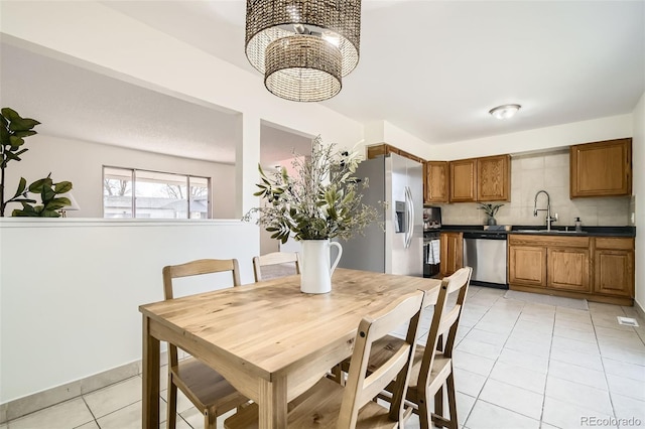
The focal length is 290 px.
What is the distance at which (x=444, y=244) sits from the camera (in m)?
4.90

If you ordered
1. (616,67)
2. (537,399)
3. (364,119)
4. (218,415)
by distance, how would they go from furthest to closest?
(364,119) → (616,67) → (537,399) → (218,415)

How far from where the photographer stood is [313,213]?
1.37 metres

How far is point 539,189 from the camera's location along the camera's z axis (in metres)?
4.61

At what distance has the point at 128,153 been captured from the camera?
19.6 feet

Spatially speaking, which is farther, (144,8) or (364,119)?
(364,119)

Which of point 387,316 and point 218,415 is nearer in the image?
point 387,316

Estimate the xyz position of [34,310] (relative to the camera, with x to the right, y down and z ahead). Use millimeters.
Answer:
(-1676, 561, 1666)

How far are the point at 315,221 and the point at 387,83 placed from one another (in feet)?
7.44

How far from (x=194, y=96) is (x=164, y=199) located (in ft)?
17.2

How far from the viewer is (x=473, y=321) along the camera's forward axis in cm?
307

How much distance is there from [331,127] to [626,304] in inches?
171

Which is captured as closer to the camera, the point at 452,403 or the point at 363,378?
the point at 363,378

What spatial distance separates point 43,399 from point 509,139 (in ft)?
19.8

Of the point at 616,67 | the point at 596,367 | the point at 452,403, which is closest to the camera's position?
the point at 452,403

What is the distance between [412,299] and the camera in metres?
0.85

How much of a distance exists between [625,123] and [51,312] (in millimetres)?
6305

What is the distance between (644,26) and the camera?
210 centimetres

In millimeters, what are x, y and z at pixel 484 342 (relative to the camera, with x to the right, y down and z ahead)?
(1446, 1149, 2557)

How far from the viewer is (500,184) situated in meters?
4.71

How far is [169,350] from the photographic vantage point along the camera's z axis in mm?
1317

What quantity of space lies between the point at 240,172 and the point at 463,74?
2.37 m

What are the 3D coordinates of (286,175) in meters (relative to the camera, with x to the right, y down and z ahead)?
(-0.17, -0.19, 1.38)
